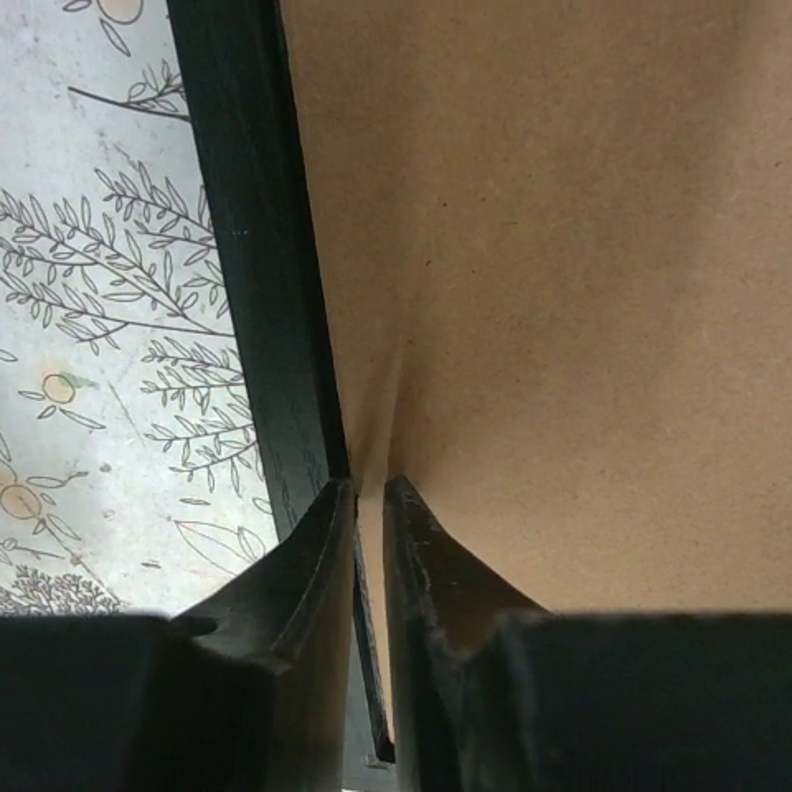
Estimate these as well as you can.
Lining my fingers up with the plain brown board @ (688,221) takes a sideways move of 0.05 m right.
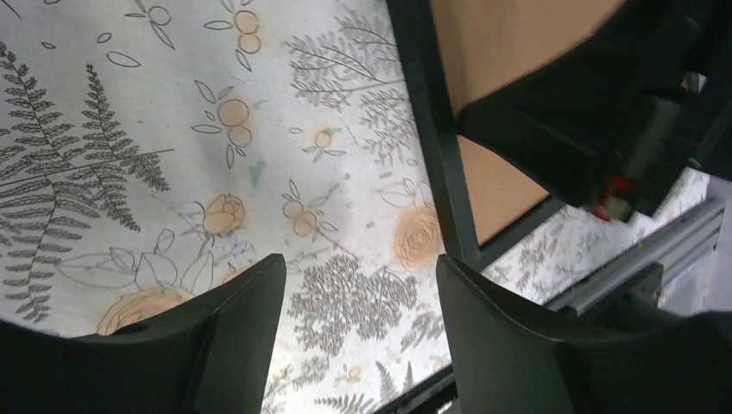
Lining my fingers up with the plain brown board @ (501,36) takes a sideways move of 0.08 m right.
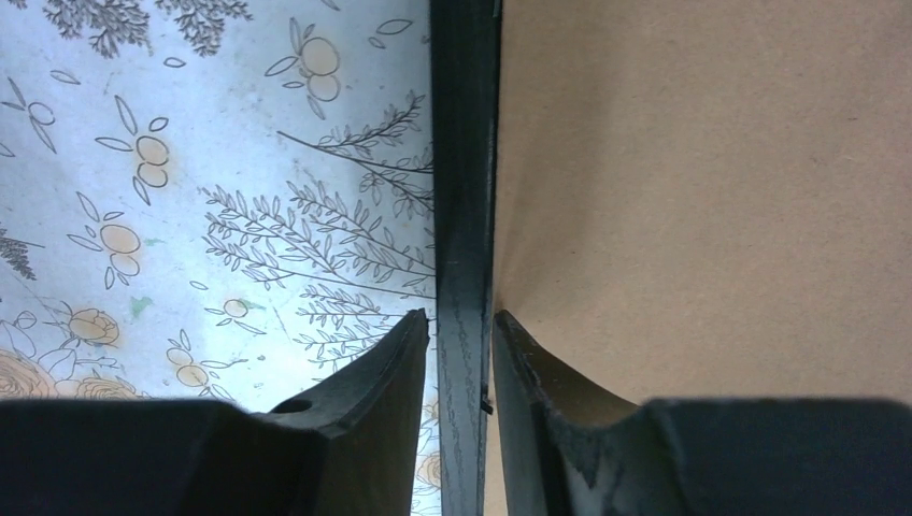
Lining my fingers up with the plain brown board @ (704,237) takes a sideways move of 0.07 m right.
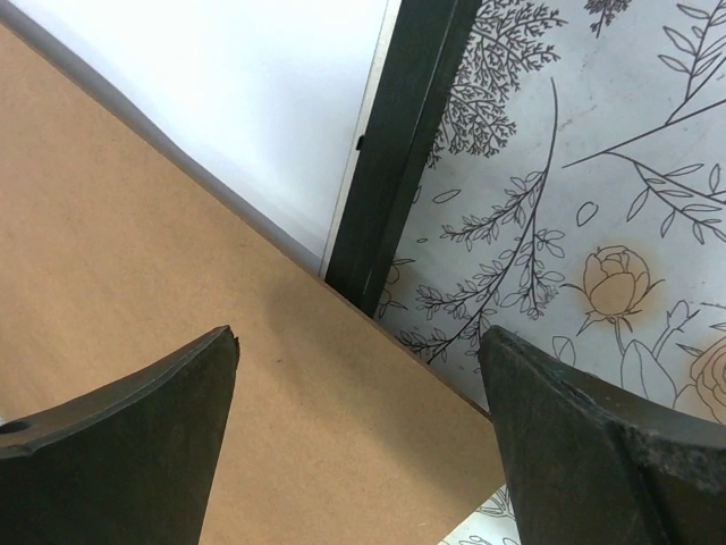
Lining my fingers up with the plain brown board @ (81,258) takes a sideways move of 0.14 m left.
